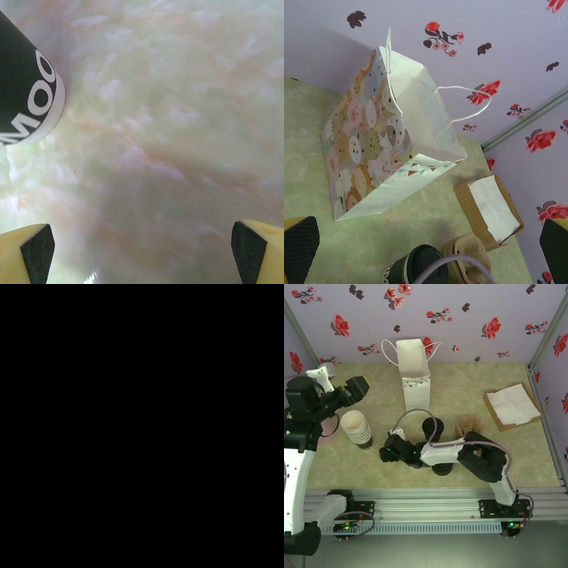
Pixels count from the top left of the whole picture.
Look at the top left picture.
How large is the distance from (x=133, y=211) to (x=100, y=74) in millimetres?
89

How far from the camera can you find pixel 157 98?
0.436 feet

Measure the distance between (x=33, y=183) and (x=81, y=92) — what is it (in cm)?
6.6

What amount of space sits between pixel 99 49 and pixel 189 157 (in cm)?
9.6

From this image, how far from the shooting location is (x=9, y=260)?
0.210ft

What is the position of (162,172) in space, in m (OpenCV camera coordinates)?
(0.011, 0.016, 0.121)

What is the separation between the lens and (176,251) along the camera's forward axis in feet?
0.36

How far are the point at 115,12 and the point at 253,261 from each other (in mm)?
165

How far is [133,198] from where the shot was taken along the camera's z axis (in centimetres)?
12.2

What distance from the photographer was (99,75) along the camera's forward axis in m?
0.15

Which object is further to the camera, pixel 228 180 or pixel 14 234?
pixel 228 180

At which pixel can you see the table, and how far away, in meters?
(184, 118), 0.125 meters

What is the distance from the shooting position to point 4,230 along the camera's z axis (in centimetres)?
14.3

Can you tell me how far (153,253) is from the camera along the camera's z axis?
11.2 centimetres

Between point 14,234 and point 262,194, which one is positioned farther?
point 262,194

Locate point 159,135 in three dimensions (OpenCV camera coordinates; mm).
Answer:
(10, -4, 127)

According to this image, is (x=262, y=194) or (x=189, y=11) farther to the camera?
(x=189, y=11)

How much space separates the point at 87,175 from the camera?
0.13 meters
